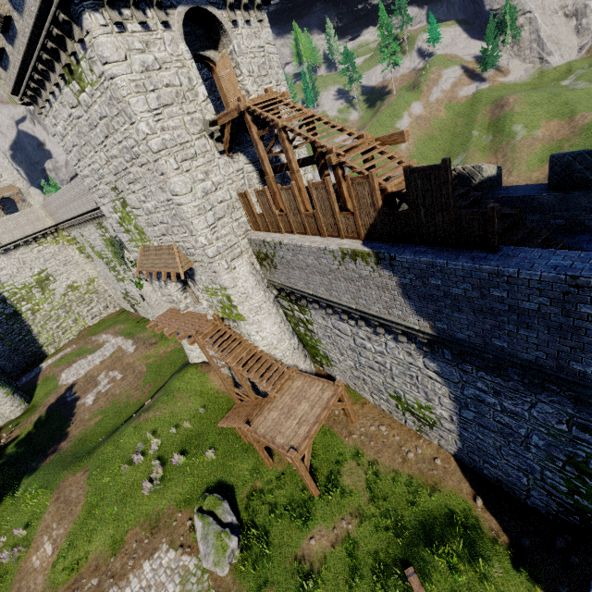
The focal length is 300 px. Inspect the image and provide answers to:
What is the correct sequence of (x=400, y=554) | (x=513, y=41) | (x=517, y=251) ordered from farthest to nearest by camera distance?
(x=513, y=41) > (x=400, y=554) > (x=517, y=251)

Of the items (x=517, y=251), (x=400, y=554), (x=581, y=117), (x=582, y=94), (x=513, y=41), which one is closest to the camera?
(x=517, y=251)

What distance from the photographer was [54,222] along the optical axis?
3612 cm

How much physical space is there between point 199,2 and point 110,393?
2834cm

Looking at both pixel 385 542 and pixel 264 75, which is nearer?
pixel 385 542

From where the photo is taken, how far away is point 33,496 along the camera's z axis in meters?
18.4

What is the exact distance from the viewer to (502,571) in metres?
9.69

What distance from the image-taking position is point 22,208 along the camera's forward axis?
1476 inches

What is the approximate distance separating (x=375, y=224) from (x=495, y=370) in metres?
5.43

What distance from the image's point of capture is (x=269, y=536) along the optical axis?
13.0 metres

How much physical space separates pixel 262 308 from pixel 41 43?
14.3m

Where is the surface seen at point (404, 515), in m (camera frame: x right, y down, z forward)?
(4.40, 8.89, 11.98)

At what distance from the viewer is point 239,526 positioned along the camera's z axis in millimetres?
13578

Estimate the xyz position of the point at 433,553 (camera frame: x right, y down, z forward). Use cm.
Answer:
(483, 906, 1041)

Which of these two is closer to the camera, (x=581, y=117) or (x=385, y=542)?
(x=385, y=542)

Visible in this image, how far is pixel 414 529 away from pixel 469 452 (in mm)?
3609

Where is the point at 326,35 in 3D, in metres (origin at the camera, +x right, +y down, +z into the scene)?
(8.10, -68.07, 77.38)

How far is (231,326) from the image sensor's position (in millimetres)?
17969

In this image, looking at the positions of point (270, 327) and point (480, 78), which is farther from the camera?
point (480, 78)

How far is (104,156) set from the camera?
14.9 metres

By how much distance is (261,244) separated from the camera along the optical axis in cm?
1489

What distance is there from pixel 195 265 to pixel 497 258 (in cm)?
1360

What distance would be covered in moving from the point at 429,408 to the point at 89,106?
774 inches
